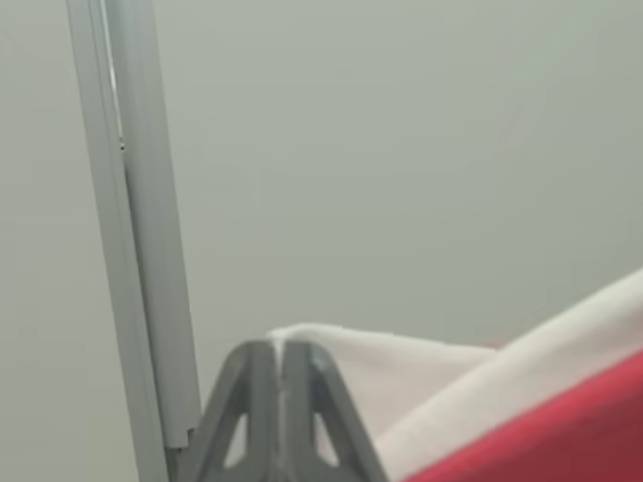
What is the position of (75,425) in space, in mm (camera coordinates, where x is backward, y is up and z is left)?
(-631, -152, 204)

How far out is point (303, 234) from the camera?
778 millimetres

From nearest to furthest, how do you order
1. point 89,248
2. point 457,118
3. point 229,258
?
point 89,248 < point 229,258 < point 457,118

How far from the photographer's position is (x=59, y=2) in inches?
24.22

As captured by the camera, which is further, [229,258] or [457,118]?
[457,118]

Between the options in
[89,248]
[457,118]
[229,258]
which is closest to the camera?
[89,248]

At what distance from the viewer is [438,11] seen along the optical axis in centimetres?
87.5

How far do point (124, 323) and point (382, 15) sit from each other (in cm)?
41.7

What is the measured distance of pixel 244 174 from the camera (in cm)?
73.4

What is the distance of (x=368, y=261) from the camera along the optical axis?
830 mm

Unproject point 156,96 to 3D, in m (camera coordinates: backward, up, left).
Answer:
(-0.677, 0.125, 0.141)

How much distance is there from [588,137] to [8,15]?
0.748 meters

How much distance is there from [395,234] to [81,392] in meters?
0.377

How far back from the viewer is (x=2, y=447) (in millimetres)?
592

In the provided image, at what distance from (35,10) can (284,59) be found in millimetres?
238

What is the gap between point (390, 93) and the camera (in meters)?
0.839

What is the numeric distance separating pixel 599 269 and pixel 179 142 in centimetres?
64.4

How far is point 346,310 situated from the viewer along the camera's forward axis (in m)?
0.815

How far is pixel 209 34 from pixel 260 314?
0.261 m

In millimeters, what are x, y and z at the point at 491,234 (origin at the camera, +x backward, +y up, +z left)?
(-945, 8, -203)

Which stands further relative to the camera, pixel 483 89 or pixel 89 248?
pixel 483 89

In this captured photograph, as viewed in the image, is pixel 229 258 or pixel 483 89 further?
pixel 483 89

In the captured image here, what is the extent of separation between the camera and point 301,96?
0.769 m
